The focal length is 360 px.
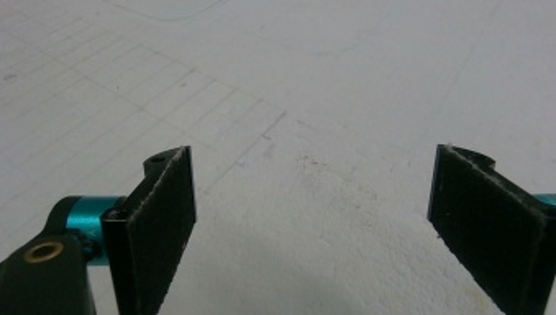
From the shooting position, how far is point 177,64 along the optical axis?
0.826 ft

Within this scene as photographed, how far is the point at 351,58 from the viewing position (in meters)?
0.251

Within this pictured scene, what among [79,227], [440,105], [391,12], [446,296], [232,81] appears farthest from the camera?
[391,12]

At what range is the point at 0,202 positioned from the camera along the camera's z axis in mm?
179

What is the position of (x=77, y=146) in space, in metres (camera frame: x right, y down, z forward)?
(-0.115, -0.006, 0.202)

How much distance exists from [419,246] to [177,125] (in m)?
0.145

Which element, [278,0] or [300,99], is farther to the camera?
[278,0]

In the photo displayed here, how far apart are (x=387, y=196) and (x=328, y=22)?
0.550 feet

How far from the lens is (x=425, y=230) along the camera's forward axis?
163 millimetres

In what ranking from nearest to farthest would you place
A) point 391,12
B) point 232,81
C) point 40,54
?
point 232,81, point 40,54, point 391,12

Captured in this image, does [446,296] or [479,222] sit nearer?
[479,222]

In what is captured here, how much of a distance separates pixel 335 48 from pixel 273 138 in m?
0.100

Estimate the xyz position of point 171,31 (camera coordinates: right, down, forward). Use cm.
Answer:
(-8.5, -10.0, 28.2)

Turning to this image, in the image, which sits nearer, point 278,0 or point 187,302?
point 187,302

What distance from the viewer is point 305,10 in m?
0.298

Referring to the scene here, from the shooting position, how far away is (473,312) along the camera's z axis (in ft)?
0.458

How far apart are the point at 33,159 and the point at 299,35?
0.642ft

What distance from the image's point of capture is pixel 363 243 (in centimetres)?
16.0

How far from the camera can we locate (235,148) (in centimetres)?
19.9

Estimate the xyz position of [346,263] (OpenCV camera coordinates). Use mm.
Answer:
(30, 45, 154)

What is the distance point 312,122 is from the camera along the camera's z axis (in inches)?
8.29

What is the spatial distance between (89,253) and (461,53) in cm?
26.5

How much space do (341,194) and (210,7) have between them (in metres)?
0.215
